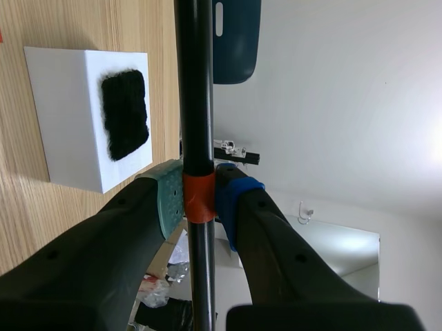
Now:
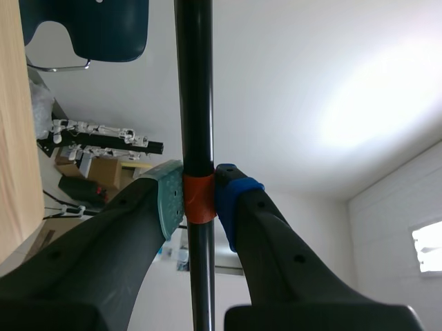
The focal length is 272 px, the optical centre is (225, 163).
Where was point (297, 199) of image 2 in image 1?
[403, 217]
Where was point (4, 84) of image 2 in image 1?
[166, 110]
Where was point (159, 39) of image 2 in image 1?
[261, 60]
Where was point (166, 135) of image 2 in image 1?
[263, 147]
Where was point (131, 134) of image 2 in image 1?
[231, 145]
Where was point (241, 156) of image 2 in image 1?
[338, 168]
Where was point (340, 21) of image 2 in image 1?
out of view
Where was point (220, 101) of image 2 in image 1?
[318, 112]
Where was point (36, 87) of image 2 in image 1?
hidden
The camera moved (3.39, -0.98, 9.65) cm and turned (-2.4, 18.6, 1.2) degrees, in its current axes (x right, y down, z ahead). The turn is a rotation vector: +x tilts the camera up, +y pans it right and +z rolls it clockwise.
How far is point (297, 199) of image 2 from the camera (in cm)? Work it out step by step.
Same point in image 1: (403, 217)
Lens distortion: small
Corrected for the turn = (403, 217) rotated by (2.4, -18.6, -1.2) degrees = (296, 196)
Shift in y = 196 - 199 = -3 px, too small to triangulate
Depth ~ 269.0 cm
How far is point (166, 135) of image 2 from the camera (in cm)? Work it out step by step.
Same point in image 1: (263, 147)
Lens distortion: small
Corrected for the turn = (263, 147) rotated by (2.4, -18.6, -1.2) degrees = (173, 135)
Shift in x = 173 - 166 = 7 px, too small to triangulate
Depth ~ 202.9 cm
